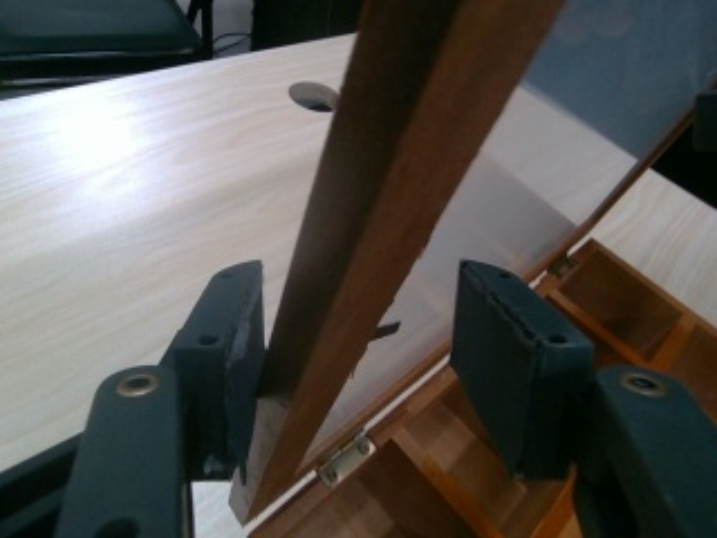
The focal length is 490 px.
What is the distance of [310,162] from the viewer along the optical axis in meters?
0.367

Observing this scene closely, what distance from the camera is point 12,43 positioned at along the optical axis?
2.443 ft

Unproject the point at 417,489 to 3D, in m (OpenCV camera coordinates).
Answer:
(0.023, 0.086, 0.191)

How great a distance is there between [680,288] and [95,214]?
0.423 m

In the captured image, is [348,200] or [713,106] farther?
[713,106]

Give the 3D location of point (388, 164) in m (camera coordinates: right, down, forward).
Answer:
(0.003, -0.010, 0.048)

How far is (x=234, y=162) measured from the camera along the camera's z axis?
343mm

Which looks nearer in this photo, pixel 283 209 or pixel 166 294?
pixel 166 294

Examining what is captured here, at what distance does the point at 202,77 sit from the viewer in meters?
0.405

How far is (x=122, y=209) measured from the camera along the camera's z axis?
11.28 inches

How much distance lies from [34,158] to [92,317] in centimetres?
13.3

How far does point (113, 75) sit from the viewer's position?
863mm

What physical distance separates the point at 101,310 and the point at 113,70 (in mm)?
796

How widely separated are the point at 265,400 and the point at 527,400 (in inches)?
1.75

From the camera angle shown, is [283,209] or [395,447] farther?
[283,209]

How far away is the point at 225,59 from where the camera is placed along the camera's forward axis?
17.06 inches

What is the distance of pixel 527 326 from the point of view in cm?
7.7

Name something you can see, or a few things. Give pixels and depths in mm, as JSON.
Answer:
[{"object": "small brass hinge", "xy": [343, 460], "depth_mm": 177}]
